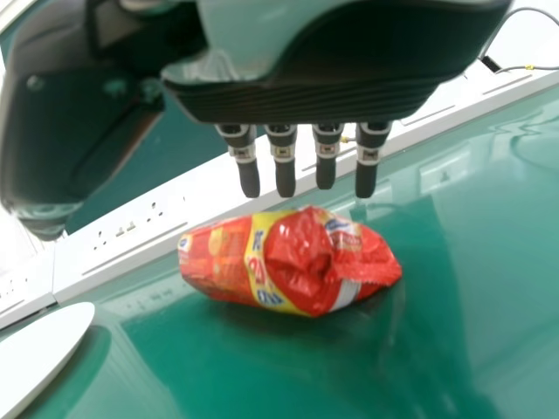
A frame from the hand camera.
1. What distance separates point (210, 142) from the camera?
49.9 centimetres
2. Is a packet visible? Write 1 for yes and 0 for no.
1
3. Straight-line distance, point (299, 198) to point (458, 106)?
25.5 centimetres
